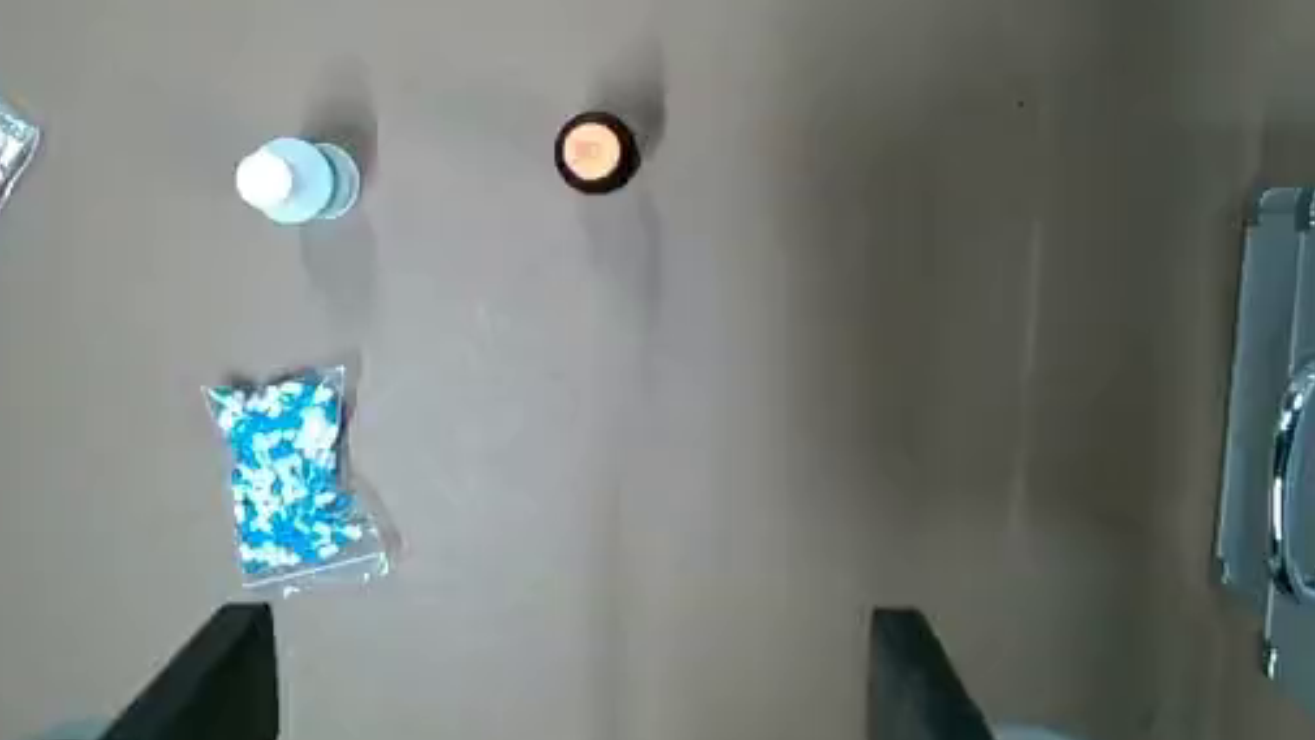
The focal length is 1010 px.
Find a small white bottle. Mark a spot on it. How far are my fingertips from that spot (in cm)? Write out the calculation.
Where the fingertips would meet: pixel (578, 624), depth: about 15.6 cm
Small white bottle: pixel (295, 178), depth: about 53.1 cm
Forward = object depth - fingertip depth = 53.1 - 15.6 = 37.5 cm
Right of the fingertips: about -16.9 cm
Down from the fingertips: about -11.2 cm
Total distance = sqrt(forward^2 + right^2 + down^2) = sqrt(37.5^2 + (-16.9)^2 + (-11.2)^2) = 42.6 cm
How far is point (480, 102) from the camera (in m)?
0.608
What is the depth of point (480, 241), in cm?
61.6
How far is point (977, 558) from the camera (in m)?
0.628
